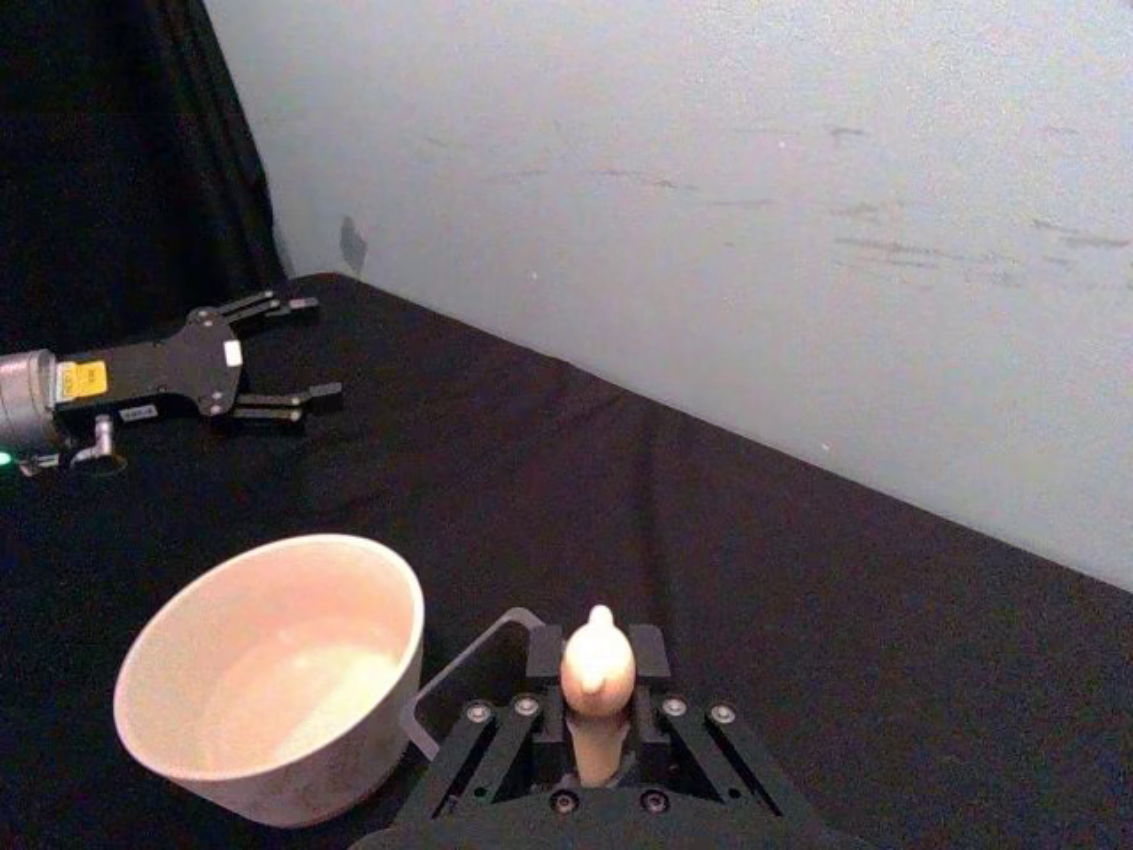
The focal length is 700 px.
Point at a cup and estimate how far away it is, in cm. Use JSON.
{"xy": [275, 672], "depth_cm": 35.5}
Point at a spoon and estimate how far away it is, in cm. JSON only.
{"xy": [599, 682], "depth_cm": 13.8}
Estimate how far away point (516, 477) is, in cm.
50.1
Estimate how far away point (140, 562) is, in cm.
46.0
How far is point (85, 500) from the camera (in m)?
0.526
